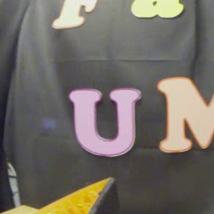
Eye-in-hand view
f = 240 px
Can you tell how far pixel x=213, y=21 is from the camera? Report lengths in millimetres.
approx. 922 mm
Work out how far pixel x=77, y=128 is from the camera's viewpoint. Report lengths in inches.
approx. 42.0 in
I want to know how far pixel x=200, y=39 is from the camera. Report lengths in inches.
approx. 36.6 in
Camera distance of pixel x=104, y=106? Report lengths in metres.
approx. 1.038 m
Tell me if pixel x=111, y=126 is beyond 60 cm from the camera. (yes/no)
yes
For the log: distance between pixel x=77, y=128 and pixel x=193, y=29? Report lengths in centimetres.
approx. 72.2 cm
